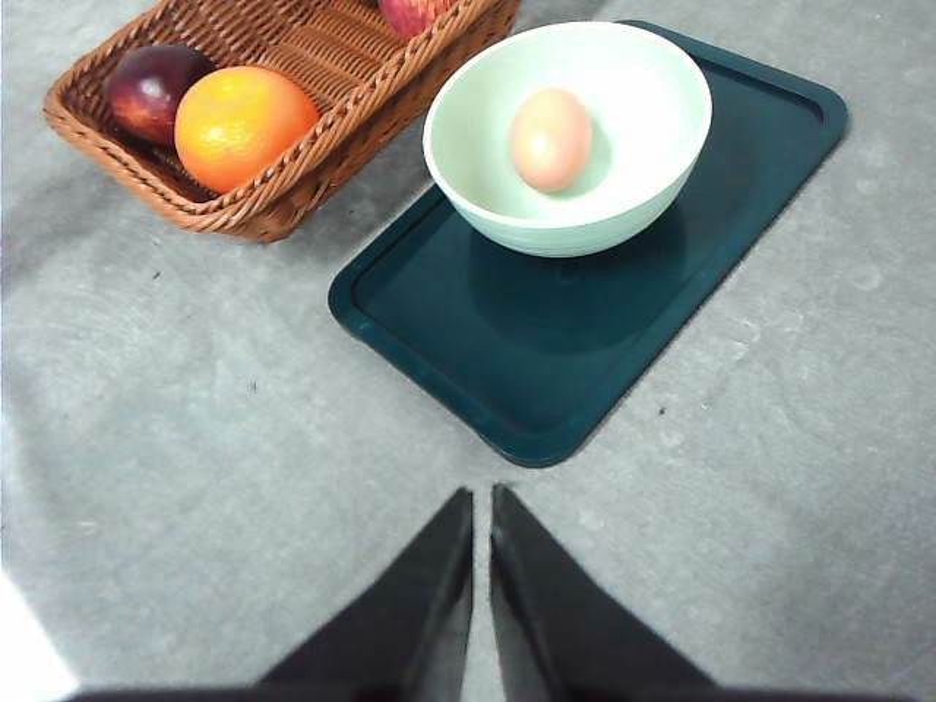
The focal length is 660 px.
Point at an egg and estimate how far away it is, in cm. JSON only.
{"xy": [550, 130], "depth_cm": 34.0}
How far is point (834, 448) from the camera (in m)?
0.279
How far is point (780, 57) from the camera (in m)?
0.391
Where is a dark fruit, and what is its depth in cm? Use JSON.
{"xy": [151, 79], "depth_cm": 37.7}
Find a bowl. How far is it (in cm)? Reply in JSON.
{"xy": [645, 95], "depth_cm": 34.1}
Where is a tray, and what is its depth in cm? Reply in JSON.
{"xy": [528, 344], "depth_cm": 32.3}
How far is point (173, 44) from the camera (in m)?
0.399
